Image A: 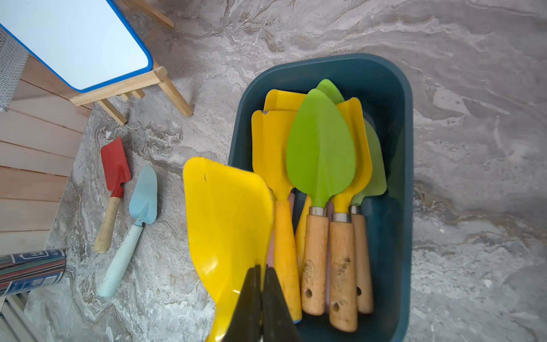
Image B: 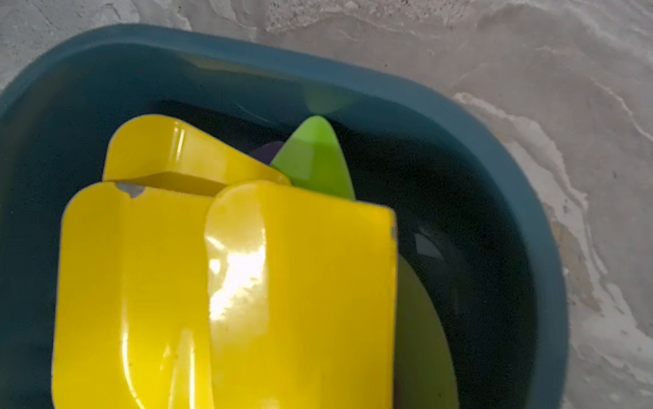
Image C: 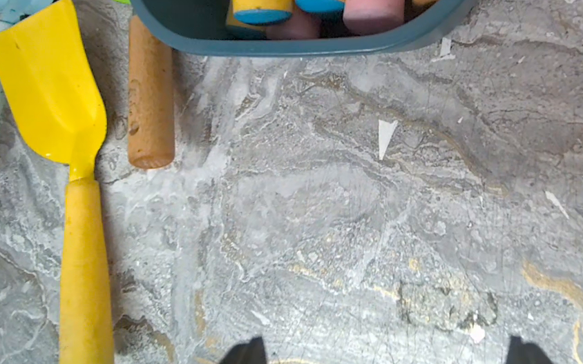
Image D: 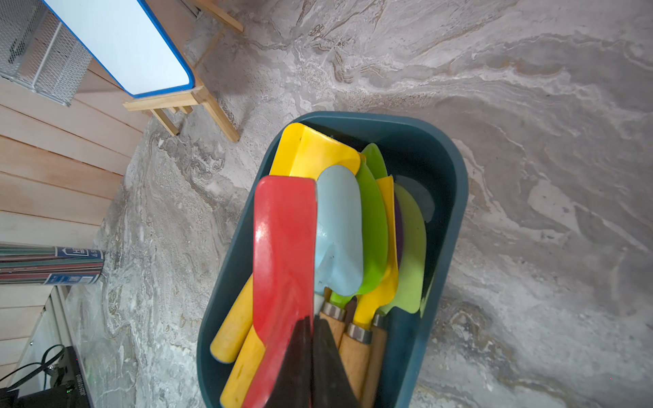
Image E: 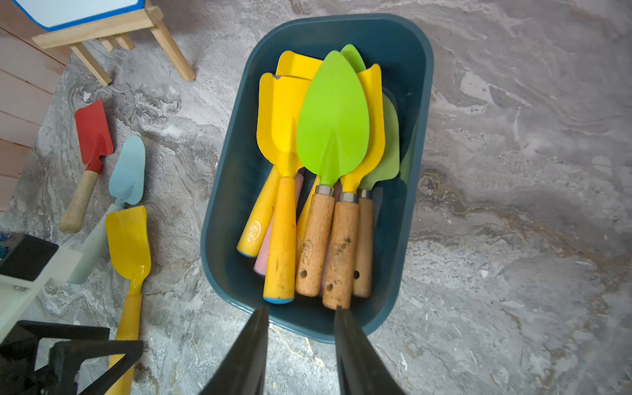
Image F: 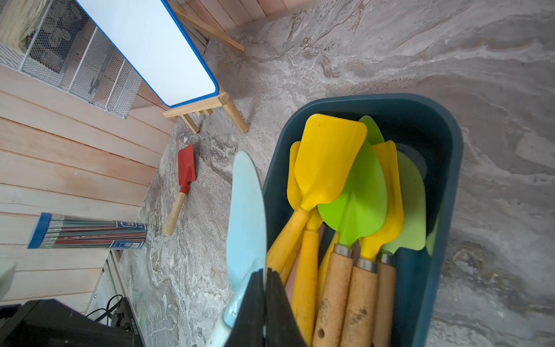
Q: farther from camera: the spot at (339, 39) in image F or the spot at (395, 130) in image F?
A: The spot at (339, 39) in image F
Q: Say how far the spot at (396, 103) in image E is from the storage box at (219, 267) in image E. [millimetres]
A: About 228 millimeters
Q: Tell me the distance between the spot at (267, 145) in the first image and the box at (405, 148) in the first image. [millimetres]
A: About 128 millimeters
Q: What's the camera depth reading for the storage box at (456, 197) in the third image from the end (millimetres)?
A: About 130 millimeters
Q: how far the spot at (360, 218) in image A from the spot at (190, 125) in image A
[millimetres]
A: About 293 millimeters
